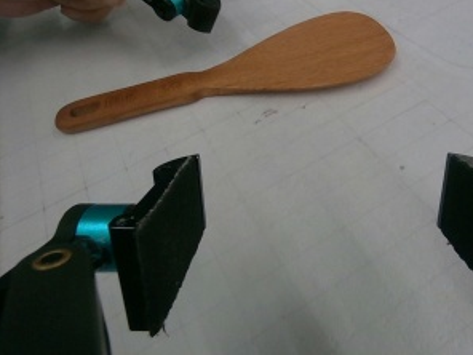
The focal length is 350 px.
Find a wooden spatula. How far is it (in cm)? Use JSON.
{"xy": [334, 50], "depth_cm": 22.7}
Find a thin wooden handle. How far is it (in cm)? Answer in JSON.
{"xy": [101, 111], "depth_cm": 21.8}
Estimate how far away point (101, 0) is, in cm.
24.2
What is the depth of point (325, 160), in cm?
18.3
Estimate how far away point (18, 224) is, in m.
0.184
